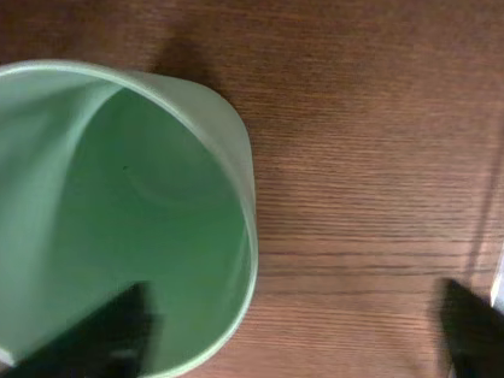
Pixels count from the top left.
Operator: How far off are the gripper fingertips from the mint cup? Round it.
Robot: Approximately 10cm.
